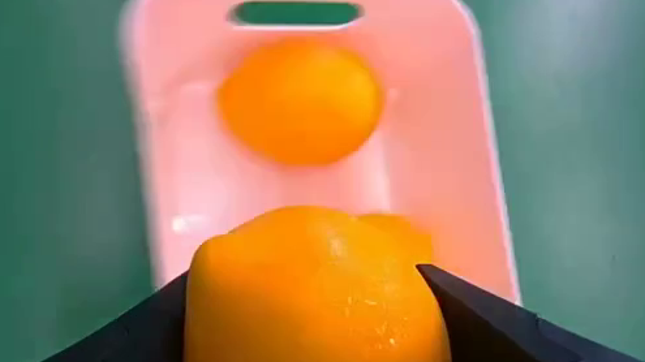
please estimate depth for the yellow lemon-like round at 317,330 roughly 73 millimetres
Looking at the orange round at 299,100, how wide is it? roughly 69 millimetres
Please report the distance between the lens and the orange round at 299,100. roughly 188 millimetres
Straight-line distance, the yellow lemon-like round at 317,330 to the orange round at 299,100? roughly 135 millimetres
